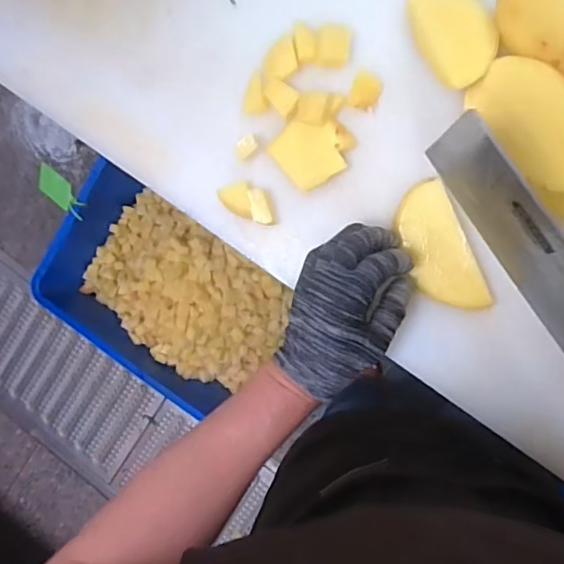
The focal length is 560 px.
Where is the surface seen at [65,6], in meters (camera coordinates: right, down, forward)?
(-0.197, -0.251, 0.507)

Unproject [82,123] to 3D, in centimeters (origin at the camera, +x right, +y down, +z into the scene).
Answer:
(-18.5, -14.7, 51.7)

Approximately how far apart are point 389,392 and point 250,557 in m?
0.852

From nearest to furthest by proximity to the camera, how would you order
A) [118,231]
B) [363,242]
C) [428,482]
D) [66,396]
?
[363,242]
[428,482]
[118,231]
[66,396]

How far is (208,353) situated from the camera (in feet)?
4.133

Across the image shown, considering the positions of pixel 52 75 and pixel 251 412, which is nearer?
pixel 251 412

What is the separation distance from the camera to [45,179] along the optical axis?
124.0cm

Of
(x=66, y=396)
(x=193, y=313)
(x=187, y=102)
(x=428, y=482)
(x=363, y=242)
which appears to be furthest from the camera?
(x=66, y=396)

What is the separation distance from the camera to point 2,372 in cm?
169.6

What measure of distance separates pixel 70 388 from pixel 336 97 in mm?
1360

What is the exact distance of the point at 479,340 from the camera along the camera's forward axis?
1.483 ft

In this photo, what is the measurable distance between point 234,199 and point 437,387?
23.1cm

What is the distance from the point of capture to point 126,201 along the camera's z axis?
136.0 cm

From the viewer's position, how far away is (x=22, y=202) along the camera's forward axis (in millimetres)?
1682

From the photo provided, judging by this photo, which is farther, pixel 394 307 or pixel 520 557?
pixel 394 307

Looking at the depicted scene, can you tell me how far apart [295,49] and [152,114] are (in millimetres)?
143

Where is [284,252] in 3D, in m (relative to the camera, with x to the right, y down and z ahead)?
(0.002, -0.025, 0.478)

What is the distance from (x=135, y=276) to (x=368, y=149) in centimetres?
96.3

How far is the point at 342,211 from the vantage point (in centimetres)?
47.2

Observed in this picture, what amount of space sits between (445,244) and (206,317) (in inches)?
33.98

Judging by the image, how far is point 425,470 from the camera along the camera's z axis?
47.4cm

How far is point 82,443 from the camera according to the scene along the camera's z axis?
1.565m

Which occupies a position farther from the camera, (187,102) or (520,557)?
(187,102)
